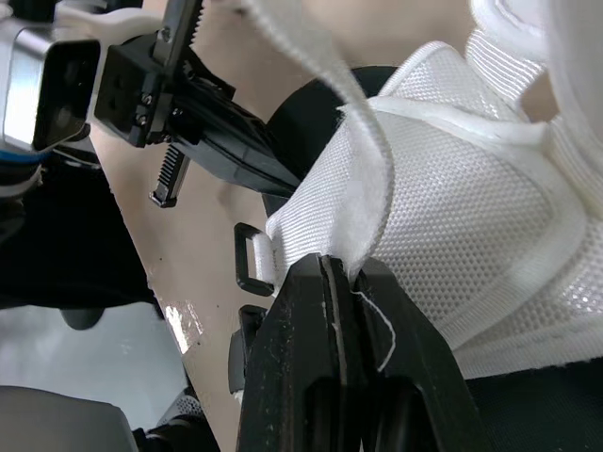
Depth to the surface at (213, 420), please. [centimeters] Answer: 24.5
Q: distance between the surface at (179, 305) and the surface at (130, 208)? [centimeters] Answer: 11.9
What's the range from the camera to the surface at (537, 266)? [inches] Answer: 3.5
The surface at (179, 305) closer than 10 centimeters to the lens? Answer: no
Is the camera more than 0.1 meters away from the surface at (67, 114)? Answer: yes
